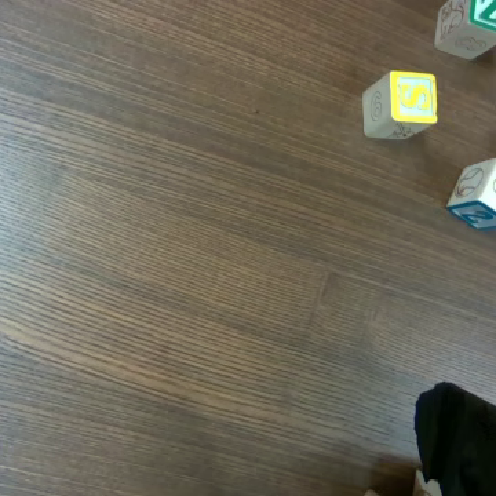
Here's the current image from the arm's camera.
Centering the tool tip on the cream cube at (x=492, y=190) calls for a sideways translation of 6.4 inches right.
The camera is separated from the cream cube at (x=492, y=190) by 10.2 inches.
